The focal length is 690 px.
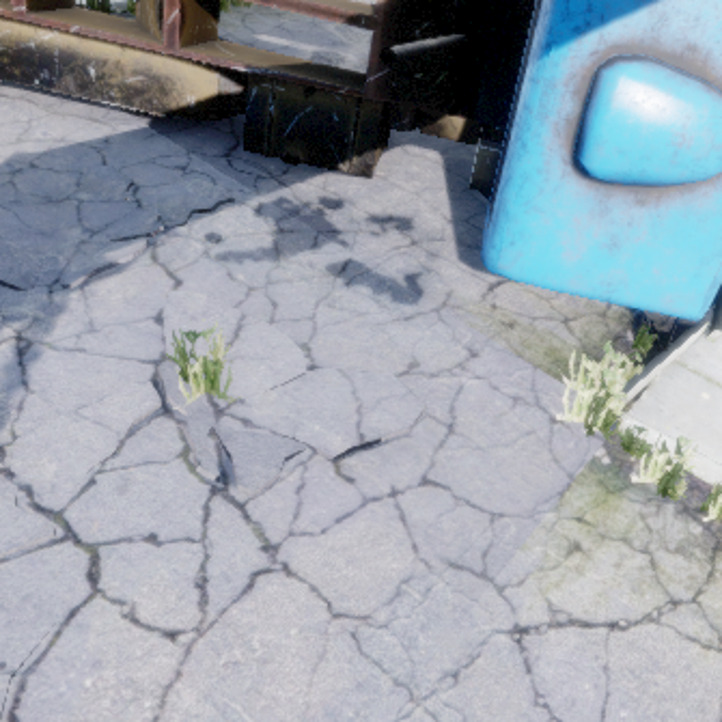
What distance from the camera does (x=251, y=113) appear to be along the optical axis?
710cm

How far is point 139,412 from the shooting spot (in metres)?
4.60

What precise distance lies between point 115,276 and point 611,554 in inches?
162

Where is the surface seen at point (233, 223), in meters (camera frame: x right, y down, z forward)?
(-1.10, -1.26, 6.34)

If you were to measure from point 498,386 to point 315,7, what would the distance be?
155 inches

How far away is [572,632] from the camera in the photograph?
12.4 ft

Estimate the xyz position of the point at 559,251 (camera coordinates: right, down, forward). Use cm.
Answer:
(145, -80, 480)

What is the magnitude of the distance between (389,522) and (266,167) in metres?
4.32

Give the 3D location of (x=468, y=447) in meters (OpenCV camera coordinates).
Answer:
(0.74, 0.56, 4.65)

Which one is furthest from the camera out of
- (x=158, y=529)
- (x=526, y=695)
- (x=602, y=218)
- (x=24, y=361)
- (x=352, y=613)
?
(x=24, y=361)

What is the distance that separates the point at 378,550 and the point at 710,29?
12.3 ft

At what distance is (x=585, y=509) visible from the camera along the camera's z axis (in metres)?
4.34

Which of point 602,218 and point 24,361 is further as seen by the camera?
point 24,361

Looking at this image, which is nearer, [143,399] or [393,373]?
[143,399]

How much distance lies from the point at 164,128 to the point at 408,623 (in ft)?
19.2

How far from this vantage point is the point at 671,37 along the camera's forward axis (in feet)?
12.8

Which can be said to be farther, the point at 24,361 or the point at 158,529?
the point at 24,361

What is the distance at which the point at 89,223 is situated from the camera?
6.12 m

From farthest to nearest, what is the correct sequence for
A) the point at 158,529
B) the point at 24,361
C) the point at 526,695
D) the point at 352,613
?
the point at 24,361 → the point at 158,529 → the point at 352,613 → the point at 526,695

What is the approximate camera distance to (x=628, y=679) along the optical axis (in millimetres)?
3598

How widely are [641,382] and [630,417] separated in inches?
17.0

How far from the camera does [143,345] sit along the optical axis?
201 inches

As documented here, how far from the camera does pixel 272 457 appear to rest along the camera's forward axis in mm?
4428
